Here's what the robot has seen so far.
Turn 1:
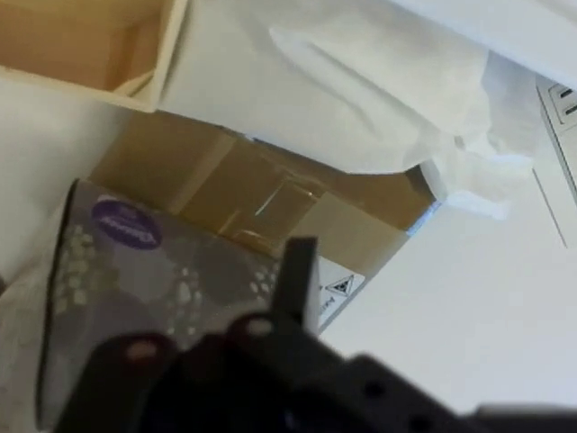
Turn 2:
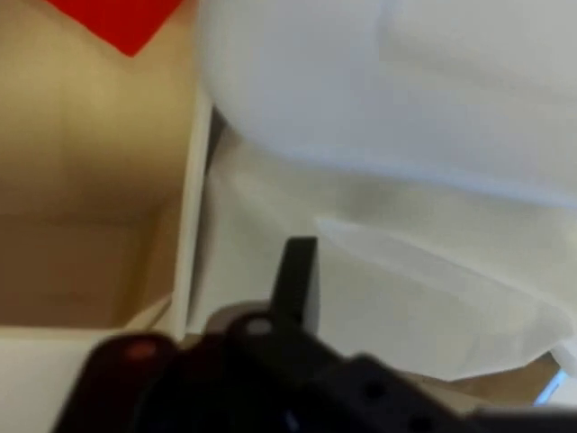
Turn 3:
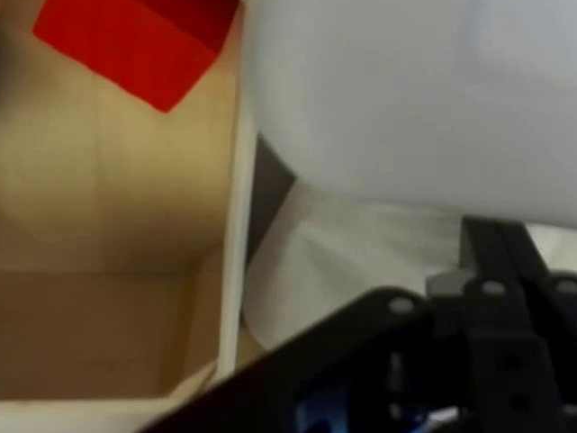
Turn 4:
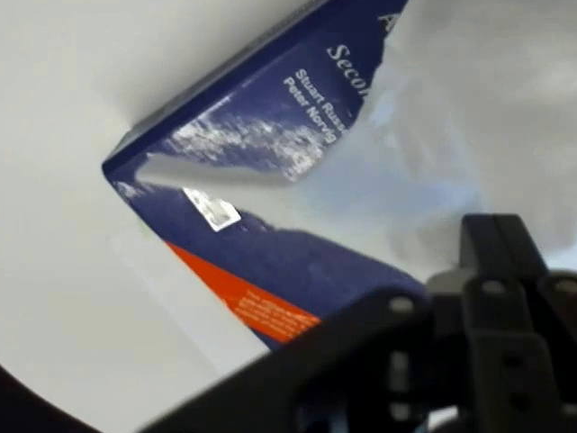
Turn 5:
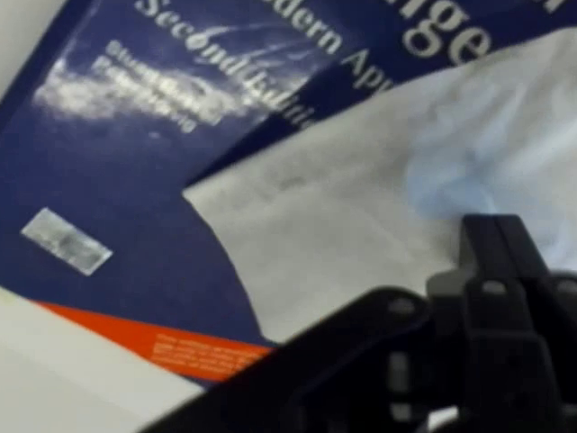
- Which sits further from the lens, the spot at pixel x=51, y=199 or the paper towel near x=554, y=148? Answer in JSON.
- {"value": "spot at pixel x=51, y=199"}
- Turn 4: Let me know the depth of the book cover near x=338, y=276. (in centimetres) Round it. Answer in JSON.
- {"value_cm": 29}
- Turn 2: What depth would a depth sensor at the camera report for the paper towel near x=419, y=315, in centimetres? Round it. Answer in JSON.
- {"value_cm": 19}
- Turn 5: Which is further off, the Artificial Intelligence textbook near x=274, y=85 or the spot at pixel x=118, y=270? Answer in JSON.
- {"value": "spot at pixel x=118, y=270"}
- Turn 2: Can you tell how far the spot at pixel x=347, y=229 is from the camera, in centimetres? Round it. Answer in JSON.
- {"value_cm": 18}
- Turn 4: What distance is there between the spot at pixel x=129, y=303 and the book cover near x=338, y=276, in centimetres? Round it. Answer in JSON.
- {"value_cm": 13}
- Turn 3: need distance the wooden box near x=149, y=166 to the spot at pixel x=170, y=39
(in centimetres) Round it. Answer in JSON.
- {"value_cm": 6}
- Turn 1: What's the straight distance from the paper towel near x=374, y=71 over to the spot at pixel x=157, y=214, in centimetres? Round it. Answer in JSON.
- {"value_cm": 11}
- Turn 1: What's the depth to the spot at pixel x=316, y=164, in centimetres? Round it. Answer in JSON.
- {"value_cm": 29}
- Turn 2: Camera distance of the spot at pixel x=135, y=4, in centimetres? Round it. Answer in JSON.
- {"value_cm": 17}
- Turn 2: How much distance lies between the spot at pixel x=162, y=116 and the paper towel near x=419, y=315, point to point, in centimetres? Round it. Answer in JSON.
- {"value_cm": 10}
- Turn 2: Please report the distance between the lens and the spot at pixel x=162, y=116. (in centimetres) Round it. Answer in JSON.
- {"value_cm": 22}
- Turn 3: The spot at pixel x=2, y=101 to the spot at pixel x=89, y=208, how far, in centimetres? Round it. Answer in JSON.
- {"value_cm": 4}
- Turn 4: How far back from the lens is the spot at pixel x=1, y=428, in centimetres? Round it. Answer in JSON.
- {"value_cm": 149}
